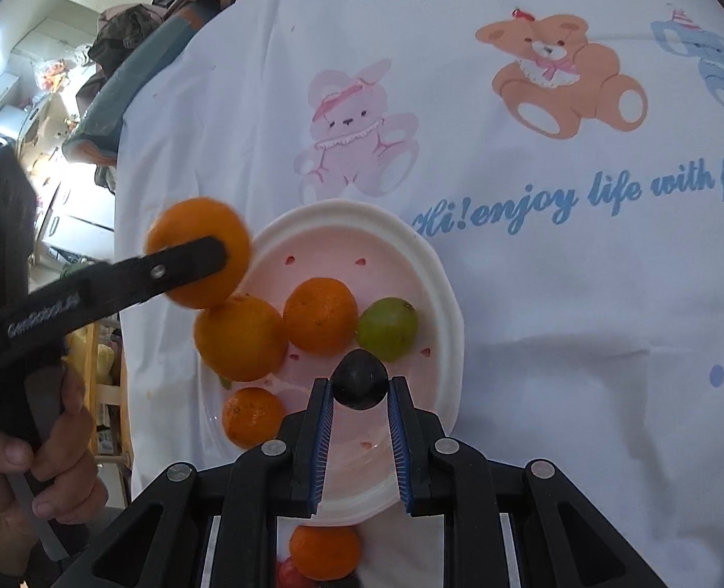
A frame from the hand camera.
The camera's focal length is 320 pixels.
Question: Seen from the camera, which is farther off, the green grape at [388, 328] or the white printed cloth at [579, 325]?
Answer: The green grape lies farther out.

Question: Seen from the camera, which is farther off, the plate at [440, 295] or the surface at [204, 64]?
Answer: The surface at [204, 64] lies farther out.

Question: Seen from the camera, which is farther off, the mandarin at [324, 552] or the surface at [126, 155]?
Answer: The surface at [126, 155] lies farther out.

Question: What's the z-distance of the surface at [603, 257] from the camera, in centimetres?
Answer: Estimated at 11.5 centimetres.

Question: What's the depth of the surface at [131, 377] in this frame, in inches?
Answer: Looks like 11.6 inches.

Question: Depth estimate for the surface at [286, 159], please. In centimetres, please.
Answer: Maybe 25.4 centimetres.

